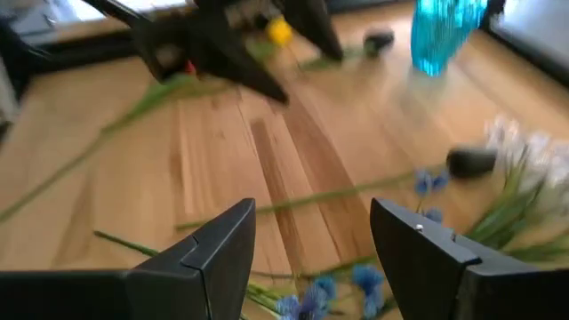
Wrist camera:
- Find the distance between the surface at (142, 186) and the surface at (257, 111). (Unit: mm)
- 166 millimetres
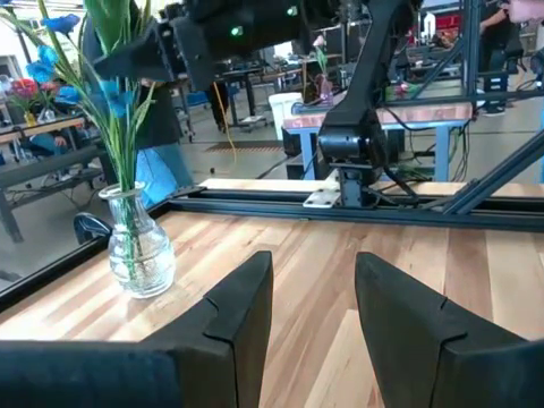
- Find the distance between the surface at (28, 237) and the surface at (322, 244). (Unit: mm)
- 3486 millimetres
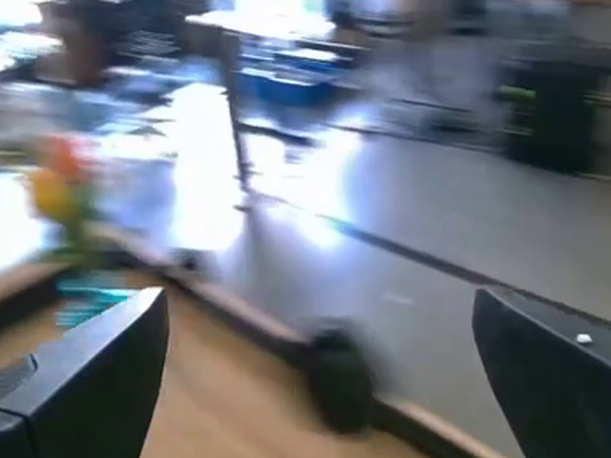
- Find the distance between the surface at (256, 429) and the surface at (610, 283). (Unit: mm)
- 1986 millimetres
